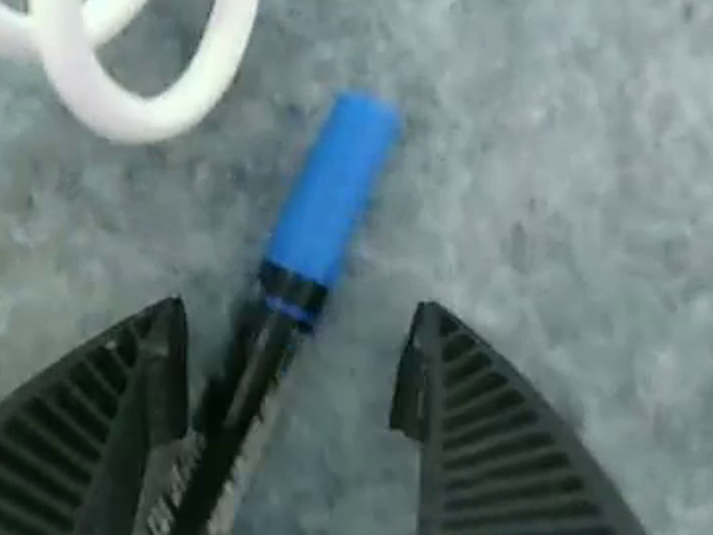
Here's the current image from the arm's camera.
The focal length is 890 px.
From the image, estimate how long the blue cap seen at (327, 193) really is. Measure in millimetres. 27
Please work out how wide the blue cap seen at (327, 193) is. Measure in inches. 0.4
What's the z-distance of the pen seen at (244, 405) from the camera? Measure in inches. 4.7
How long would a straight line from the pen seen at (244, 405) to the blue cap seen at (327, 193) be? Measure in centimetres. 3.1
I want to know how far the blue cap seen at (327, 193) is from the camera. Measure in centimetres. 12.4
